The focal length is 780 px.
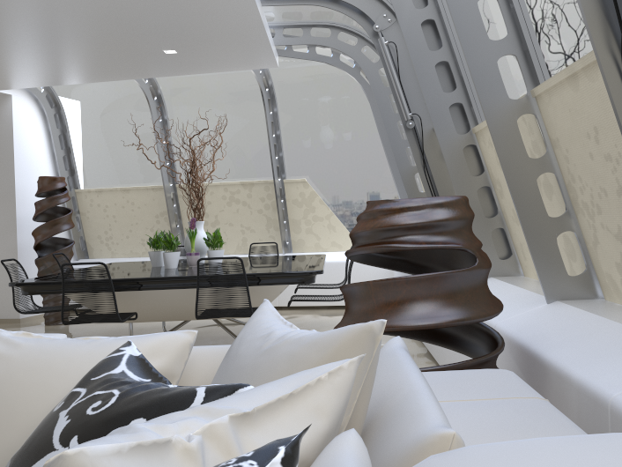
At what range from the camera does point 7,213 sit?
33.4 feet

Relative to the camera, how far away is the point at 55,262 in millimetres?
9684

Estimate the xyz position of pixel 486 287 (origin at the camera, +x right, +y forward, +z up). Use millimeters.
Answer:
(672, 2959, -207)

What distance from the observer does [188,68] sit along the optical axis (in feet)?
28.6

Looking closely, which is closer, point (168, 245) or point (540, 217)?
point (540, 217)

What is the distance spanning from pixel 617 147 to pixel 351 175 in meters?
7.45

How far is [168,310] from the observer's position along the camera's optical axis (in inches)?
270

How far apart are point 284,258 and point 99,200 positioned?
12.8 ft

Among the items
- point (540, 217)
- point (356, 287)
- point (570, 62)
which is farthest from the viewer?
point (540, 217)

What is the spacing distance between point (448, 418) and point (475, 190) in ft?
11.6

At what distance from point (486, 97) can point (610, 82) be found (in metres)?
1.55

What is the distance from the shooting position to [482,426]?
1733 mm

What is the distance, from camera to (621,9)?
6.95 ft

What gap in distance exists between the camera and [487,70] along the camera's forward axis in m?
3.65

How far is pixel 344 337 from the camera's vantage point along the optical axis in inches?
55.9

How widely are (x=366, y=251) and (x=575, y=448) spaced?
1900mm

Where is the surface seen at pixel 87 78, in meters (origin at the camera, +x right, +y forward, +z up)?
(-2.58, 9.20, 1.80)

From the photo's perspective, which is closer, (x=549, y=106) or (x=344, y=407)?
(x=344, y=407)

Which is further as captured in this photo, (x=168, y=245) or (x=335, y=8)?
(x=168, y=245)

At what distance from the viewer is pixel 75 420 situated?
1.37 metres

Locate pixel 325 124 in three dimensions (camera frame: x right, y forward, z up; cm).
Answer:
(19, 1013, 141)

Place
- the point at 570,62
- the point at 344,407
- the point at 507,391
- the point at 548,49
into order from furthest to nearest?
1. the point at 548,49
2. the point at 570,62
3. the point at 507,391
4. the point at 344,407

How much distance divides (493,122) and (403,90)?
307 centimetres
